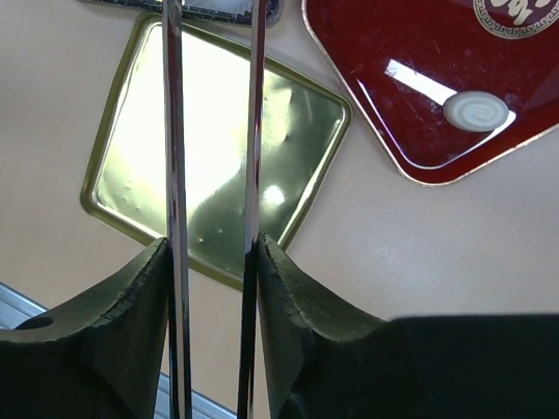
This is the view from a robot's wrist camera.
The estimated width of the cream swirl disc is 2.6 centimetres.
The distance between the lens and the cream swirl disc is 26.4 centimetres.
